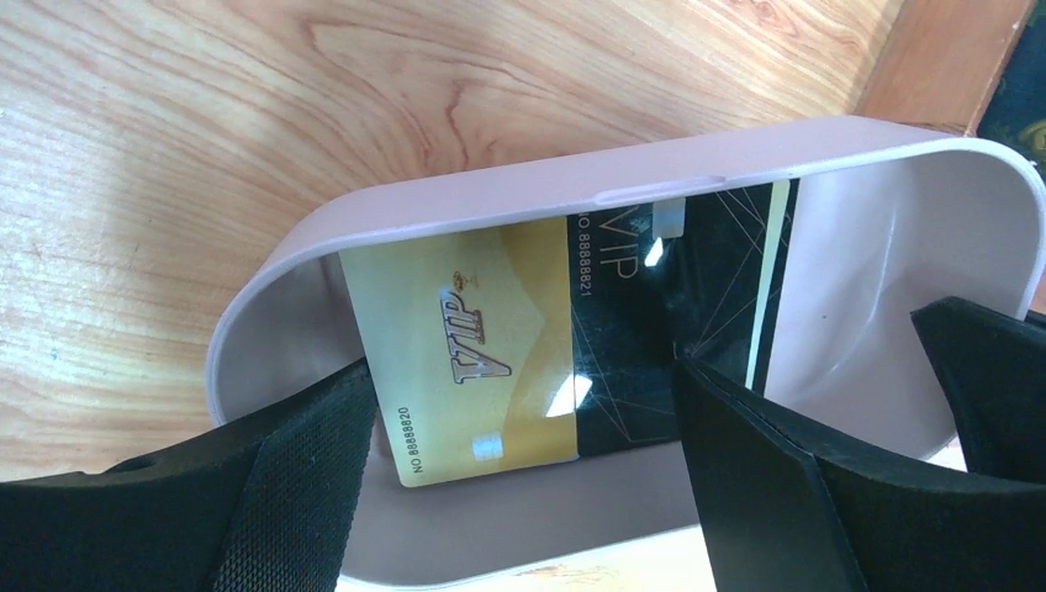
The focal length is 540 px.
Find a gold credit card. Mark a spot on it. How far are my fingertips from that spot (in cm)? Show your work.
Where the fingertips would meet: pixel (530, 367), depth ≈ 14.9 cm
Gold credit card: pixel (463, 292), depth ≈ 12.9 cm
Forward = object depth - fingertip depth = 12.9 - 14.9 = -2.0 cm
Right of the fingertips ≈ -1.6 cm
Down from the fingertips ≈ -2.1 cm
Distance = √(forward² + right² + down²) = √((-2.0)² + (-1.6)² + (-2.1)²) = 3.3 cm
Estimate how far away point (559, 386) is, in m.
0.148
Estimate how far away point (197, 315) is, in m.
0.134
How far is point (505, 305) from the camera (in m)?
0.132
